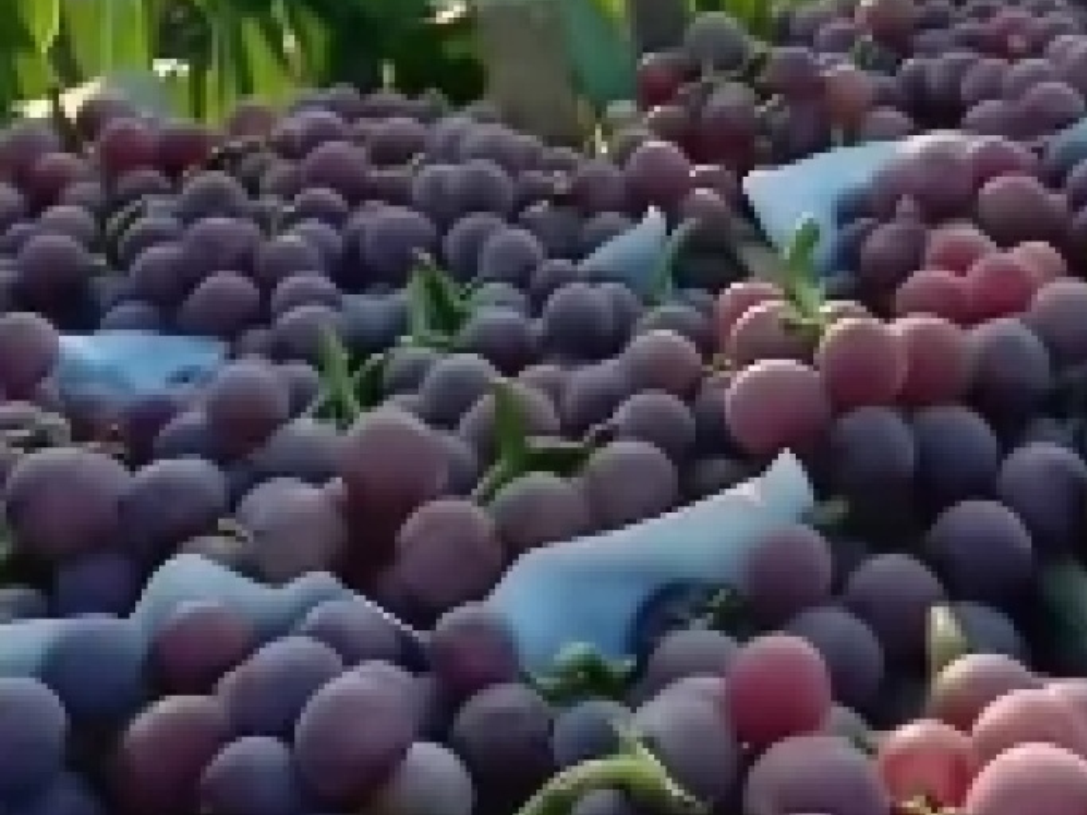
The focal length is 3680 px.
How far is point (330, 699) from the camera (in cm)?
61.3
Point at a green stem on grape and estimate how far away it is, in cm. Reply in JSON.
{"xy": [568, 795], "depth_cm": 55.7}
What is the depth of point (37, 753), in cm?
63.6
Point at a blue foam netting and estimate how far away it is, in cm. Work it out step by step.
Location: (640, 567)
Opposite edges: (510, 627), (807, 487)
Apparent span = √((807 − 510)² + (627 − 487)²) = 328 px
Real span ≈ 6.1 cm
Distance = focal length × real span ÷ apparent span = 3680 × 6.1 ÷ 328 = 68.4 cm
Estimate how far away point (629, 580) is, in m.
0.68
